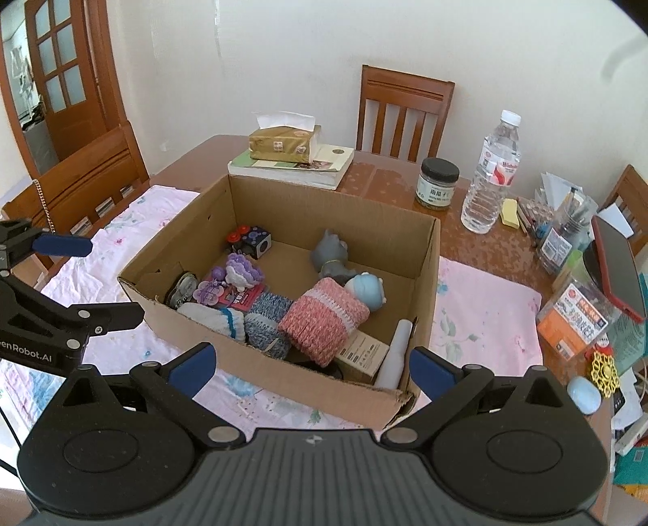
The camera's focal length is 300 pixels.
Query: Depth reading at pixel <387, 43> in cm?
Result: The camera is 92.0 centimetres from pixel <387, 43>.
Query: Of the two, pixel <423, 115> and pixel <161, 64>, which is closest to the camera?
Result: Pixel <423, 115> is nearer the lens.
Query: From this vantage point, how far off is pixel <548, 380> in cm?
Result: 6.8 centimetres, roughly.
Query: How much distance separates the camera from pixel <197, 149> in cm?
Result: About 70.0 centimetres from the camera.
